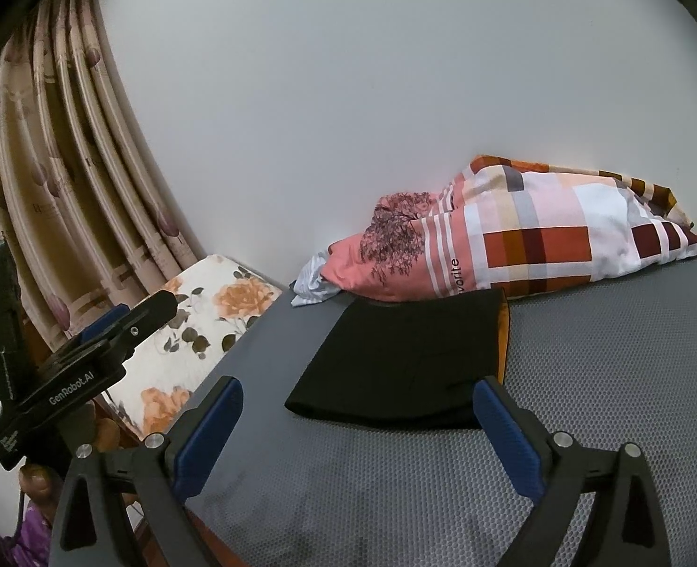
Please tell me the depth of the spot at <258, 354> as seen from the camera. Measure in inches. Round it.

23 inches

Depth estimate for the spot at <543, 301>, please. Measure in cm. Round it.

36 centimeters

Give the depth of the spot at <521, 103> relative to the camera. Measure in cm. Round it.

37 centimeters

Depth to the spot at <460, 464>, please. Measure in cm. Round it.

24 centimeters

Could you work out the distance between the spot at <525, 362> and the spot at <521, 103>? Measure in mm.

437 millimeters

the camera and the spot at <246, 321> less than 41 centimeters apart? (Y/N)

N

